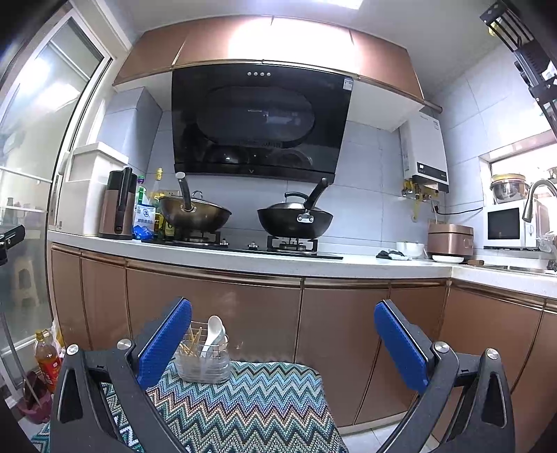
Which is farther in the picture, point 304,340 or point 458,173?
point 458,173

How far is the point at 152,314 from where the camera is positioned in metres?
0.56

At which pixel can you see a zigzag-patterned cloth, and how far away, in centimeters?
(251, 411), 35.8 centimeters

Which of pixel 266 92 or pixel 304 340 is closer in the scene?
pixel 304 340

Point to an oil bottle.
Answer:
(47, 359)

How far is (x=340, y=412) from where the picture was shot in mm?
610

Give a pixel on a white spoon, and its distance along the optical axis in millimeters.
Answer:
(213, 333), 458 millimeters

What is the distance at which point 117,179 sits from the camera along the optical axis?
1.940ft

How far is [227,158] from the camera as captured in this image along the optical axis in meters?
1.04

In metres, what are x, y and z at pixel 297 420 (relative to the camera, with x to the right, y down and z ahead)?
(0.030, 0.393, 0.335)

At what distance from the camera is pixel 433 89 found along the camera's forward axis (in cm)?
112.5

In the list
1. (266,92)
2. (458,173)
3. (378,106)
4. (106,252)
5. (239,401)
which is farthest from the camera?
(458,173)

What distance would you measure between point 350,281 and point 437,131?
1.34 meters

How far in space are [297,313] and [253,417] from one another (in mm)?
324

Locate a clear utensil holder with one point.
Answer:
[203,364]

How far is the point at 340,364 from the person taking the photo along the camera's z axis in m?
0.61

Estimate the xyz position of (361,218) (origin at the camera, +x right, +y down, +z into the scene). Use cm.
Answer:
(45.6, -11.1, 119.9)

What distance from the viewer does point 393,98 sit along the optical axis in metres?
0.86

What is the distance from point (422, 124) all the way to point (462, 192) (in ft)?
1.75

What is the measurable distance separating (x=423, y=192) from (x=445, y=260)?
1.977ft

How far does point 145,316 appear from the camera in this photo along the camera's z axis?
55.6 centimetres
